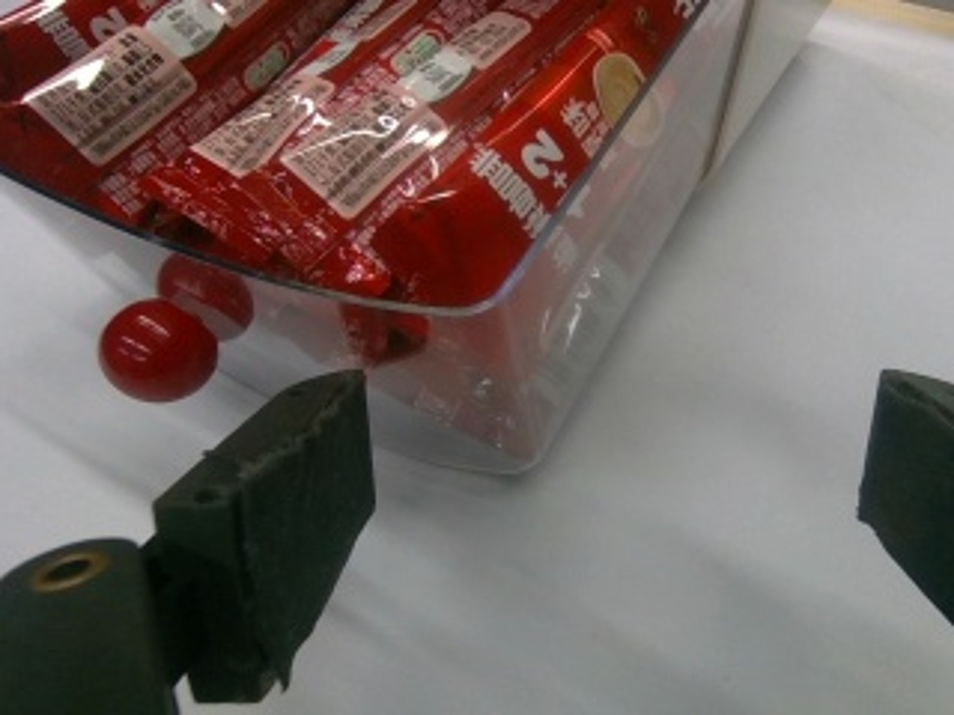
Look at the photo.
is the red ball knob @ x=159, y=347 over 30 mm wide No
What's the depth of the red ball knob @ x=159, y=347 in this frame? ~105 mm
